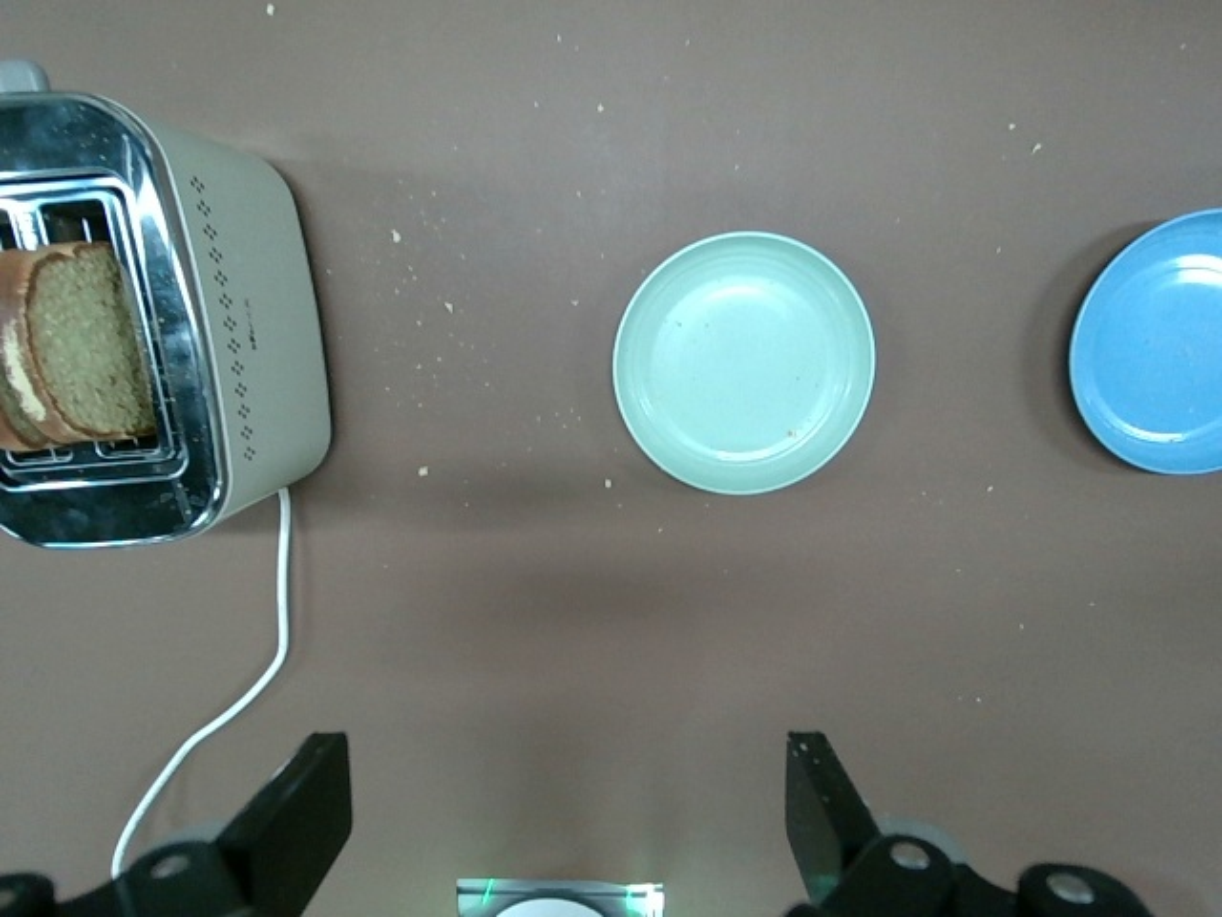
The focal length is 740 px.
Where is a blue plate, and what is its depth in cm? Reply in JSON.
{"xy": [1148, 333], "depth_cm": 56.3}
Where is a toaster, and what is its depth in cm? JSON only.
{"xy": [197, 214], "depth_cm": 41.8}
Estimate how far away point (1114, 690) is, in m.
0.64
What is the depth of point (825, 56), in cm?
53.2
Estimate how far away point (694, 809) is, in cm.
67.4
